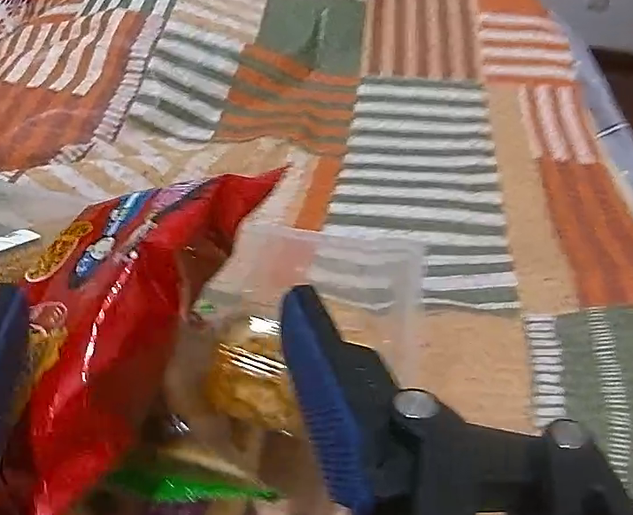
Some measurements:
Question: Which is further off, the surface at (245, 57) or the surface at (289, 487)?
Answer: The surface at (245, 57).

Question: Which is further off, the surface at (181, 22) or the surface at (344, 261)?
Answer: The surface at (181, 22).

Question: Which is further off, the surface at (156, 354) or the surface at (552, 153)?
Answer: The surface at (552, 153).

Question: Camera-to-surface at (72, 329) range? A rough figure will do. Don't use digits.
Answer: Four inches.

